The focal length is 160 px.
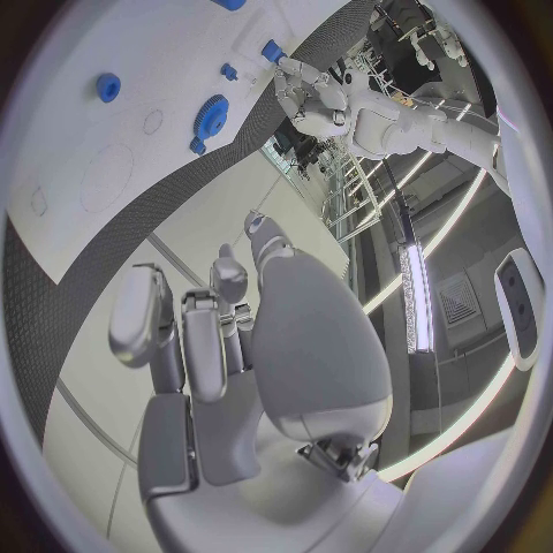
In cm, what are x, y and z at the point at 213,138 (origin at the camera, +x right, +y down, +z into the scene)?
(-10.7, -20.5, 23.5)

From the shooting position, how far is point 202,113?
0.145 metres

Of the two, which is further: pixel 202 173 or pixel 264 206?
pixel 264 206

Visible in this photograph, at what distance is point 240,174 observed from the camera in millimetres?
824

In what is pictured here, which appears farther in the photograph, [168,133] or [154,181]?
[154,181]

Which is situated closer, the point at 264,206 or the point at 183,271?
the point at 183,271

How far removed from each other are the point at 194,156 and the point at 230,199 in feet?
2.043

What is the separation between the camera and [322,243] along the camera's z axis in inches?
45.06

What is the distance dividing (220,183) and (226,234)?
233mm

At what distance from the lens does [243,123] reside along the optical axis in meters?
0.289

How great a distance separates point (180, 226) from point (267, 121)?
1.861ft

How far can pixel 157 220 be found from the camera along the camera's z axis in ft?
0.870

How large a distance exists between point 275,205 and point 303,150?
37.47 inches

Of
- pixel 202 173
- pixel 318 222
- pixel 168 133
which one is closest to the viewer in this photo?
pixel 168 133

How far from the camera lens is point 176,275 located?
2.253ft

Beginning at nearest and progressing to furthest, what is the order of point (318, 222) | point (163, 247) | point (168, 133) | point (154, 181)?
point (168, 133) → point (154, 181) → point (163, 247) → point (318, 222)

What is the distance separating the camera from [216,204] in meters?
0.773

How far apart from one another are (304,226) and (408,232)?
0.675 meters

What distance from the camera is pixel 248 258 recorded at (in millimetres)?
875

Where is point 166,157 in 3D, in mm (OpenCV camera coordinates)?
(-141, -128, 157)

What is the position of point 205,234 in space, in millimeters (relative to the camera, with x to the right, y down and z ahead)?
(-343, -173, 759)

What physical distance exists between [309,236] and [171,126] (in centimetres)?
104.6

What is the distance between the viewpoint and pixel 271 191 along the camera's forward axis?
3.053 ft
